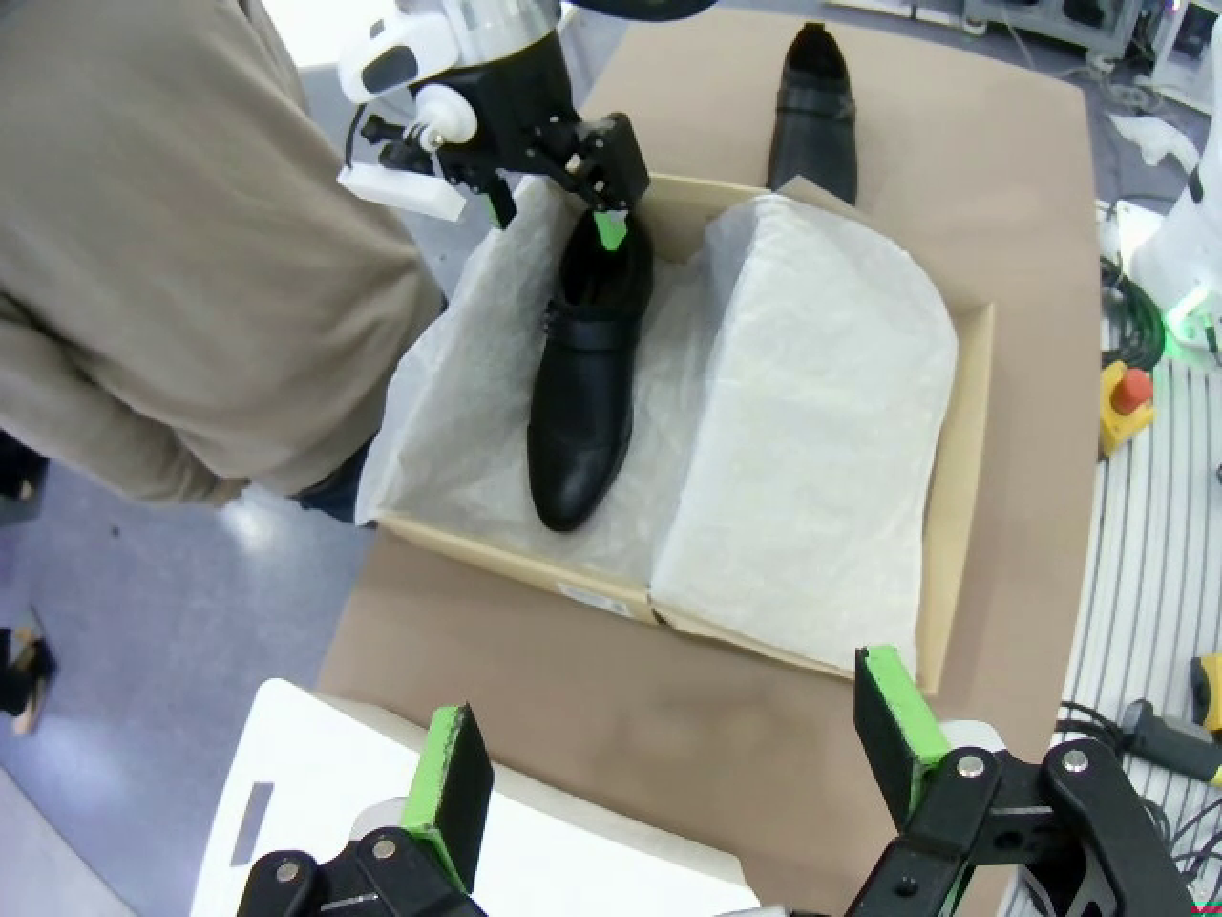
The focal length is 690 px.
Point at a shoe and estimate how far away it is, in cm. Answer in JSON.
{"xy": [579, 434], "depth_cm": 54.1}
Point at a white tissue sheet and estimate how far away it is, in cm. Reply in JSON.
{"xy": [791, 549], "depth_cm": 45.5}
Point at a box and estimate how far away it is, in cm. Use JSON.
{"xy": [676, 211], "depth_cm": 56.5}
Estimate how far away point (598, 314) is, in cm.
51.8
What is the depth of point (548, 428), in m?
0.55
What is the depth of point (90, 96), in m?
0.33
